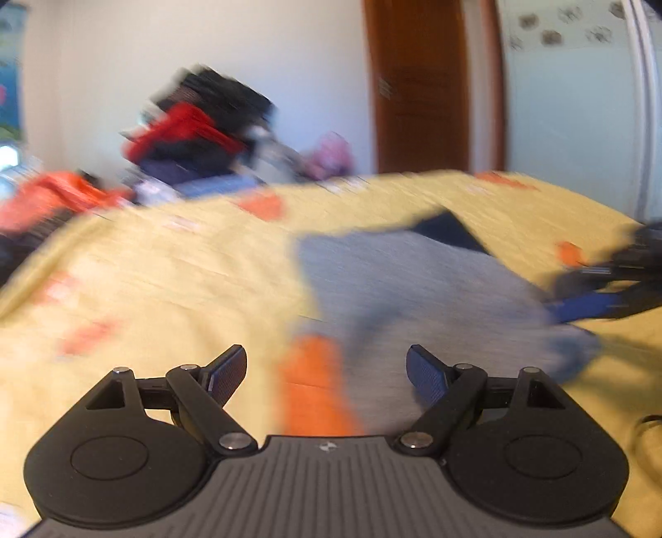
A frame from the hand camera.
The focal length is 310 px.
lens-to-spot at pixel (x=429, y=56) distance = 1.91 metres
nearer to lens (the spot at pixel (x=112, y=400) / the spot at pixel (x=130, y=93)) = the spot at pixel (x=112, y=400)
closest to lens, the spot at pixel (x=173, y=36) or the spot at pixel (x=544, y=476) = the spot at pixel (x=544, y=476)
